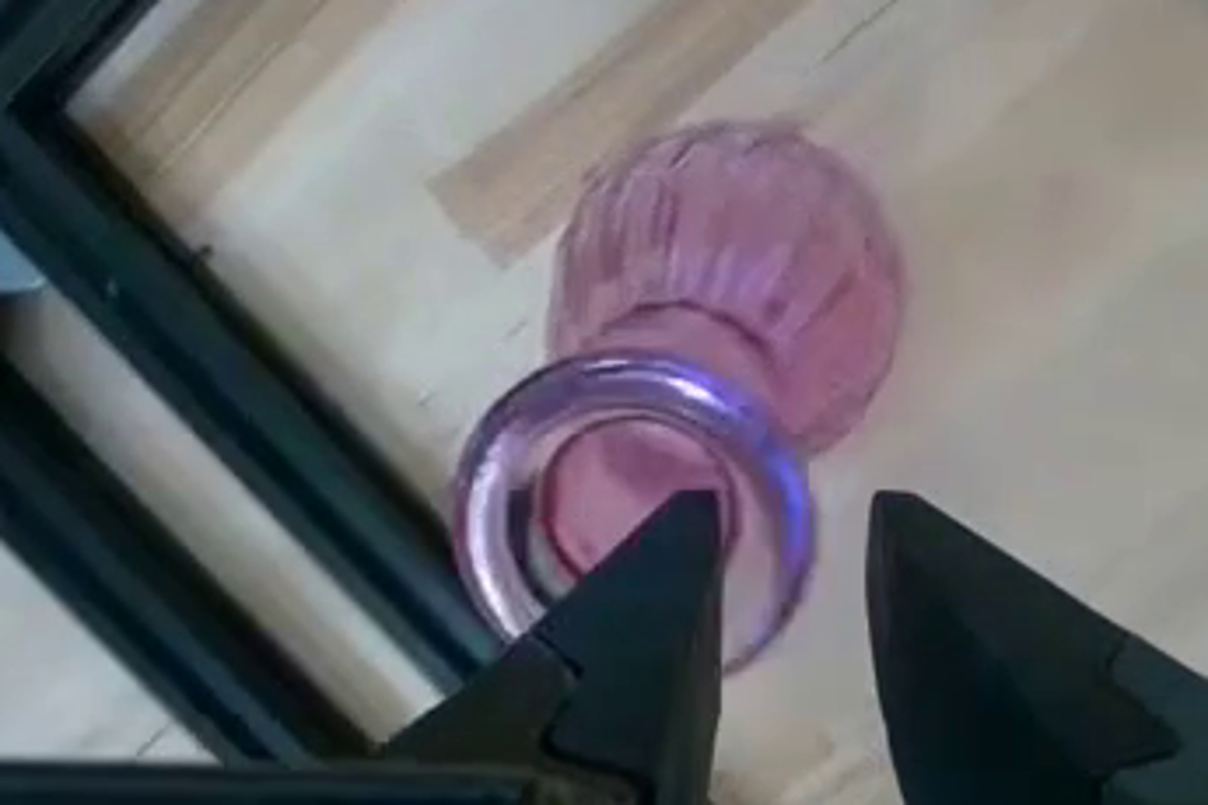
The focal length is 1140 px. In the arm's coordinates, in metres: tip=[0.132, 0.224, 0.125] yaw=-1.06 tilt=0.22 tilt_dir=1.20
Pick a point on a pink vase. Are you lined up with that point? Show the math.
Pink vase: pixel (709, 418)
Going straight down, the gripper lands at: (809, 544)
Offset right in the image ≈ -0.009 m
Offset up in the image ≈ 0.014 m
Image right, in the arm's axes = (cos(yaw), sin(yaw)) = (cos(-1.06), sin(-1.06)) = (0.489, -0.872)
Image up, in the arm's axes = (-sin(yaw), cos(yaw)) = (0.872, 0.489)
Move = offset right × image right + offset up × image up = -0.009 × (0.489, -0.872) + 0.014 × (0.872, 0.489) = (0.008, 0.015) m
Goal = tip + move = (0.132, 0.224) + (0.008, 0.015) = (0.140, 0.239) m
Length of the move = √(0.008² + 0.015²) = 0.017 m
Lined up (within 0.02 m)? 0.017 < 0.02, so yes
